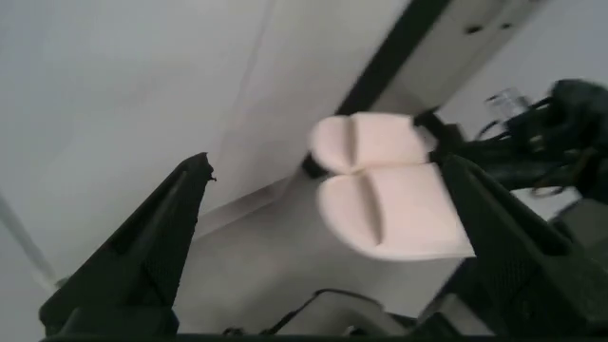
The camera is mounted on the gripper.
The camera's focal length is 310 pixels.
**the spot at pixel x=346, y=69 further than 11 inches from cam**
Yes

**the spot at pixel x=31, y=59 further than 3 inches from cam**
Yes

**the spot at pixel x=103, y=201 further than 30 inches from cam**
No

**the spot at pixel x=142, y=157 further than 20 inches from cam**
No

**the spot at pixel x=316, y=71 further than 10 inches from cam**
Yes

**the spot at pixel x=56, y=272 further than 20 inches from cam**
No

